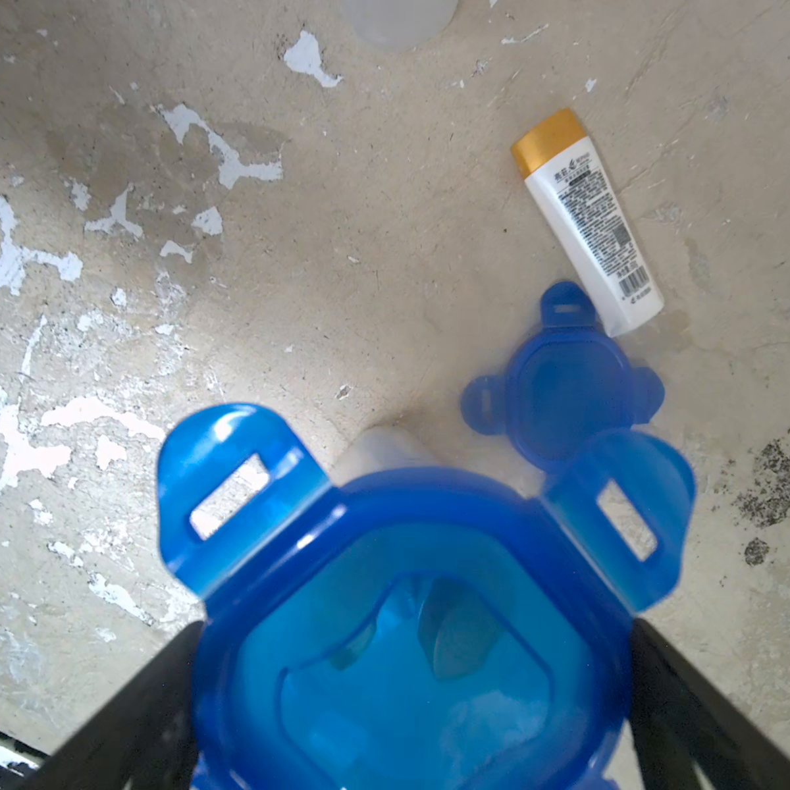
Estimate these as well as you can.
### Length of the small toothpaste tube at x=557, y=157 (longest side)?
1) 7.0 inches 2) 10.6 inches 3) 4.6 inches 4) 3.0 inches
3)

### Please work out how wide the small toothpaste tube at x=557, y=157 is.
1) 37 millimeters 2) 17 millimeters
1)

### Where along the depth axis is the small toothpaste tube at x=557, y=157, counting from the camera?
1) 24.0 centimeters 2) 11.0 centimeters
1)

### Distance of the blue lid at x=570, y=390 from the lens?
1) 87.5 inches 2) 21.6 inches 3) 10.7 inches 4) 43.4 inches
3)

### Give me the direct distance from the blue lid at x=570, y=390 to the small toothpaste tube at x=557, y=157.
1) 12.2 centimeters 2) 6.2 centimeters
1)

